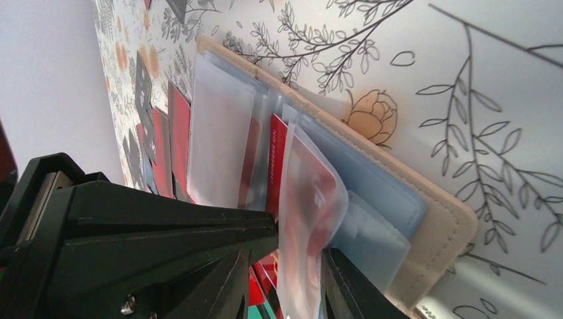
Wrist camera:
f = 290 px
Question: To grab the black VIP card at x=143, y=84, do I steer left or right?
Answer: left

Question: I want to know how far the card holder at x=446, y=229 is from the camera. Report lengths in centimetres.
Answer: roughly 7.6 cm

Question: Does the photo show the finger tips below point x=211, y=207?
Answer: yes

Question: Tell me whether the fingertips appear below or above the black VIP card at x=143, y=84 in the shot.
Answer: below

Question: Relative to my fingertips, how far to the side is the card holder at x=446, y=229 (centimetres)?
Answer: 4.2 cm right

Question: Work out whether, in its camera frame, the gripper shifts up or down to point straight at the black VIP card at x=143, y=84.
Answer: up

